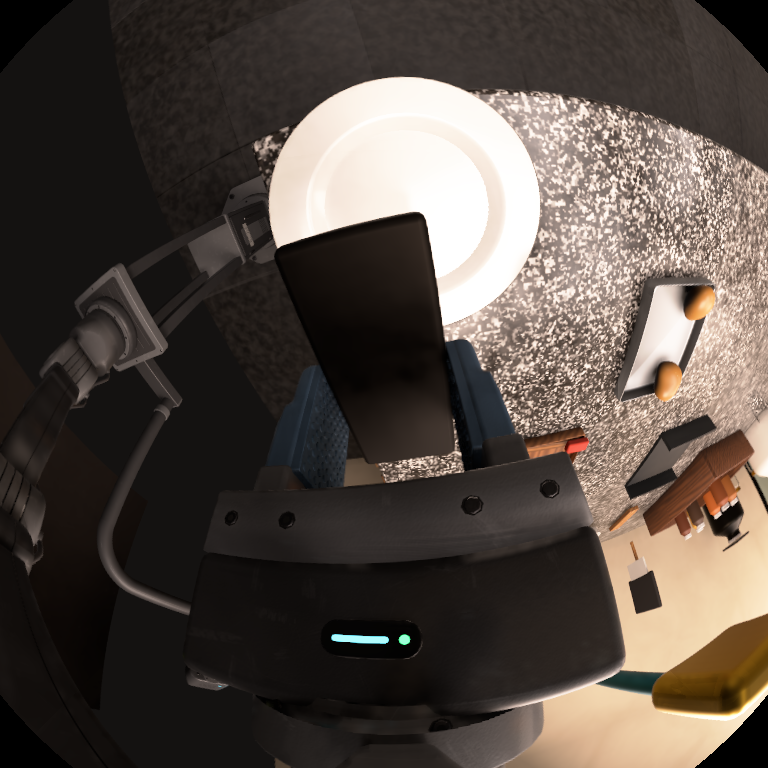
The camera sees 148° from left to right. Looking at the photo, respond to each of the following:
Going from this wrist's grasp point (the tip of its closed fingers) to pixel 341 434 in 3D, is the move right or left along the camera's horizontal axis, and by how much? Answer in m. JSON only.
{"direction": "left", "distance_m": 0.022}

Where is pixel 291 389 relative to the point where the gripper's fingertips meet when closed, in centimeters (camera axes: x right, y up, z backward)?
(-56.0, -3.2, -160.3)

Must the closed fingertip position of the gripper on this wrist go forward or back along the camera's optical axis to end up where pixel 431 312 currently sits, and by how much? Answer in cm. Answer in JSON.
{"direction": "back", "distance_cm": 3.3}

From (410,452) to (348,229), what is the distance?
0.111m

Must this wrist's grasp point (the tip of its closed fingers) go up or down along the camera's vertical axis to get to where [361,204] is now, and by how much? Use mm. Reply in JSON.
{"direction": "up", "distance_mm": 169}

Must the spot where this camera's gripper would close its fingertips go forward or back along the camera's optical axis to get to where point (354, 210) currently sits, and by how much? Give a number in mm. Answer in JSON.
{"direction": "forward", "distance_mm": 116}

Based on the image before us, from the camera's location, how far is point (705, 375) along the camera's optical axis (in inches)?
15.08

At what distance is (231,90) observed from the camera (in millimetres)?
661

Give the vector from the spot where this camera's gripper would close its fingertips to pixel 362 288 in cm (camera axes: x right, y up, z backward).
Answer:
(-1.1, 3.2, 3.9)

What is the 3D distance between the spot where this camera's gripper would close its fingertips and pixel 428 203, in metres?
0.207

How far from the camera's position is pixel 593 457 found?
547 mm

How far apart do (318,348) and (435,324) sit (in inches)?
1.71

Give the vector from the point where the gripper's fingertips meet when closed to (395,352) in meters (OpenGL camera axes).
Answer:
(0.001, 0.013, 0.022)

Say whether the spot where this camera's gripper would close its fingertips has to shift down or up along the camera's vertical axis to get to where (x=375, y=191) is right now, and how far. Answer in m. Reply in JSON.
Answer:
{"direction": "up", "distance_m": 0.178}

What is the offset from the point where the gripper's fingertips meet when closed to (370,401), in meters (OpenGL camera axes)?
(-0.009, -0.007, 0.005)

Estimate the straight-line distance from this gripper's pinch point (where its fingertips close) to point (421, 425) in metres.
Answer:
0.024

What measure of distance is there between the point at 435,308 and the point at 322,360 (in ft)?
0.153

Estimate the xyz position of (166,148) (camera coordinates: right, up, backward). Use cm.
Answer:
(-97.4, 105.4, -77.3)

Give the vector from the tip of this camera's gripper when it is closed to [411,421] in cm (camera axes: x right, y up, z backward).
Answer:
(0.9, -1.6, -0.4)

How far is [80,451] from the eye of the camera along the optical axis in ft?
7.574
